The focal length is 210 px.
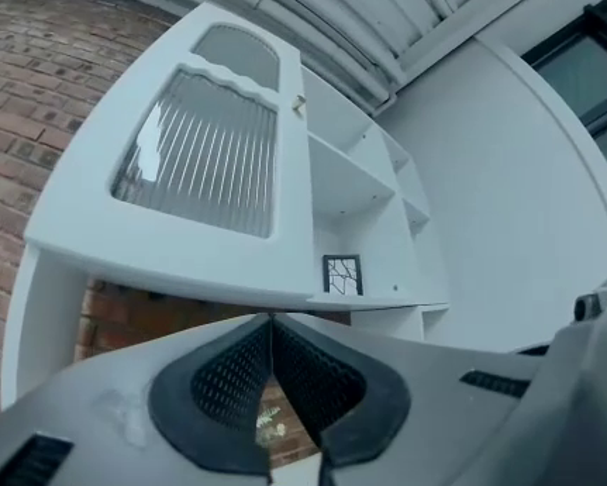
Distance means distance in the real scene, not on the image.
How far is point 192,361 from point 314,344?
43mm

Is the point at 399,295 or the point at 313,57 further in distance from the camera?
the point at 313,57

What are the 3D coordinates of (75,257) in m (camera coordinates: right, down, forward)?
(-0.180, 0.019, 0.114)

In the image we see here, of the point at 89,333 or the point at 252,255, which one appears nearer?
the point at 252,255

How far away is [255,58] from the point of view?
0.331 meters

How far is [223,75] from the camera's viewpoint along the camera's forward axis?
24.9cm

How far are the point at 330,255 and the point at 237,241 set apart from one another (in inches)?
19.34

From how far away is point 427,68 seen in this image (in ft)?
3.746

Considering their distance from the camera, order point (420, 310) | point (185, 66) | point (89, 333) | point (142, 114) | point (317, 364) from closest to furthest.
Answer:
point (317, 364) < point (142, 114) < point (185, 66) < point (89, 333) < point (420, 310)

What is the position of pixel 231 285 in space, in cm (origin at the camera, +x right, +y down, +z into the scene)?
(-6.6, 4.1, 19.2)

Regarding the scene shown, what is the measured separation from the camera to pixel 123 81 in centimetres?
14.9

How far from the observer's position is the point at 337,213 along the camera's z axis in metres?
0.725

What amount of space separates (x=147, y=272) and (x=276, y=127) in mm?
272

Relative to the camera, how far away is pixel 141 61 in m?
0.166

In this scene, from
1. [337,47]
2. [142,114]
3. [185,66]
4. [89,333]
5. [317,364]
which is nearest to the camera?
[317,364]

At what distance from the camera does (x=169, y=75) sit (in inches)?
7.53

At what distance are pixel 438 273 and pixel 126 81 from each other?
0.964m

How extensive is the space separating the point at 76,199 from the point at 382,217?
679 millimetres

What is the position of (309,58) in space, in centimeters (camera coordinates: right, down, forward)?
(7.4, -104.1, 95.2)

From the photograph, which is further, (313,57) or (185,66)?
(313,57)

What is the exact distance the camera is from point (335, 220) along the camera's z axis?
0.759 metres

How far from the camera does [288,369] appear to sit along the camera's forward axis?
0.096 meters

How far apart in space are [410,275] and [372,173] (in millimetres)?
282
